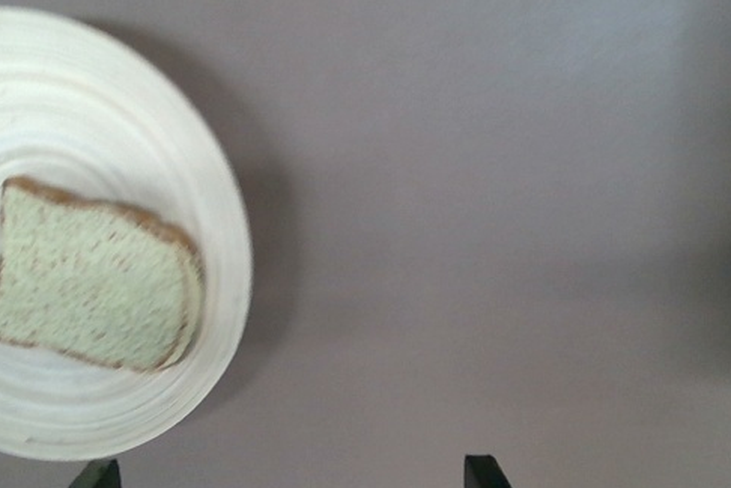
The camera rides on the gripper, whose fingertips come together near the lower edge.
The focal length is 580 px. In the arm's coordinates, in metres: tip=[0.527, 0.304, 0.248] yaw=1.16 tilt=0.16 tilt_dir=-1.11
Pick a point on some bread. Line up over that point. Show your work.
Bread: pixel (98, 279)
Going straight down, the gripper lands at: (348, 258)
Gap right in the picture ≈ -0.164 m
Gap up in the picture ≈ -0.007 m
Picture right, in the arm's axes = (cos(yaw), sin(yaw)) = (cos(1.16), sin(1.16)) = (0.399, 0.917)
Picture up, in the arm's axes = (-sin(yaw), cos(yaw)) = (-0.917, 0.399)
Move = gap right · picture right + gap up · picture up = -0.164 · (0.399, 0.917) + (-0.007) · (-0.917, 0.399) = (-0.059, -0.153) m
Goal = tip + move = (0.527, 0.304) + (-0.059, -0.153) = (0.468, 0.151) m
Length of the move = √((-0.059)² + (-0.153)²) = 0.164 m
Lined up already (within 0.02 m)? 0.164 ≥ 0.02, so no
